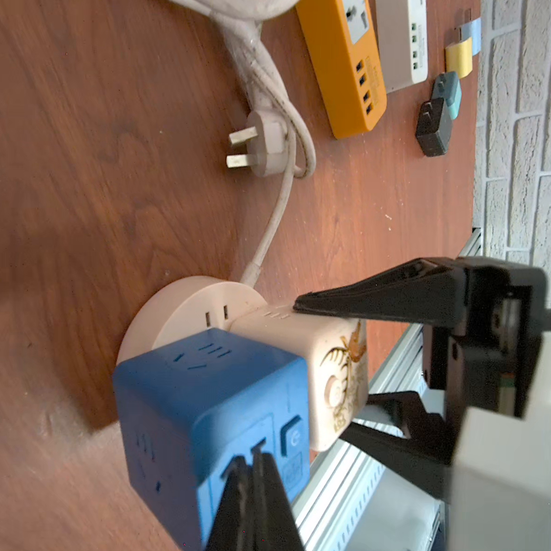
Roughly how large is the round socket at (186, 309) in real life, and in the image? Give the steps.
Physical size ~ 7.1 cm
Edges: (128, 328), (253, 288)
Size in pixels = sqrt((253 - 128)**2 + (328 - 288)**2) = 131 px
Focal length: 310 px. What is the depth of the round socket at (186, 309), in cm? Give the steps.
Depth = focal length * physical size / size in pixels = 310 * 7.1 / 131 = 16.8 cm
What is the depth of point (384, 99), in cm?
27.3
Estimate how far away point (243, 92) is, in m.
0.198
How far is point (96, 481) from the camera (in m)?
0.164
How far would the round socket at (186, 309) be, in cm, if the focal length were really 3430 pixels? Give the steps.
Depth = focal length * physical size / size in pixels = 3430 * 7.1 / 131 = 185.9 cm
